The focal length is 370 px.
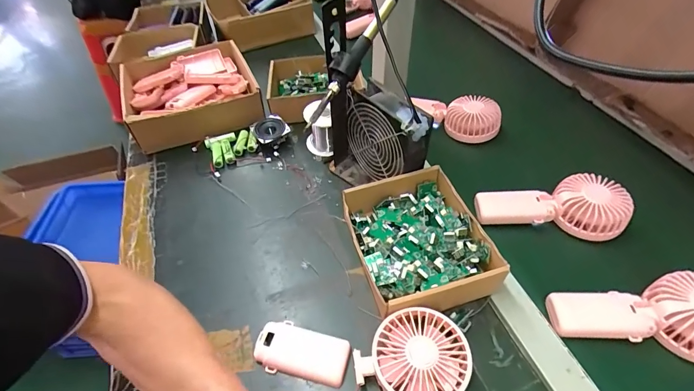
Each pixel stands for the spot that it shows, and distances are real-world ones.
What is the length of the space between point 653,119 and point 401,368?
57.2 centimetres

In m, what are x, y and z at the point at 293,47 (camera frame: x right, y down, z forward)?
(-0.125, -0.344, 0.849)

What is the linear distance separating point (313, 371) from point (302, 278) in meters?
0.107

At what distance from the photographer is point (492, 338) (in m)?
0.377

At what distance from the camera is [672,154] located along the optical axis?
1.789 ft

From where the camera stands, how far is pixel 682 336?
35.4cm

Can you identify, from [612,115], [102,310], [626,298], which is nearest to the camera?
[102,310]

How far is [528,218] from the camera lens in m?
0.467

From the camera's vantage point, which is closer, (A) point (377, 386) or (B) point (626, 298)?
(A) point (377, 386)

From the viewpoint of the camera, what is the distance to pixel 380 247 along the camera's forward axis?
422 mm

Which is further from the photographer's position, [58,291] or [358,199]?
[358,199]

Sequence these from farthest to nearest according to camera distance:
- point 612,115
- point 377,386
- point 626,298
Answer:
point 612,115
point 626,298
point 377,386

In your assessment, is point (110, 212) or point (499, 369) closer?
point (499, 369)

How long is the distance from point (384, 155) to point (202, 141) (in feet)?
1.000

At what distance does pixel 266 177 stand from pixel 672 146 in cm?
60.7

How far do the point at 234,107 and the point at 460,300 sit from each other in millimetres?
436

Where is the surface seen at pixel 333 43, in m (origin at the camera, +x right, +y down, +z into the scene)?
(-0.016, -0.174, 0.418)

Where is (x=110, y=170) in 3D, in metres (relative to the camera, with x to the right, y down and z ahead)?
(-0.792, -0.084, 1.225)

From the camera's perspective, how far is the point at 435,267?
0.409 m

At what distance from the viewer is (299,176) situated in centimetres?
54.3

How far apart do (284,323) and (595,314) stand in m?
0.325

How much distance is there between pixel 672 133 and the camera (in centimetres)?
54.7

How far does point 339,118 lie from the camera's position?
1.662 feet
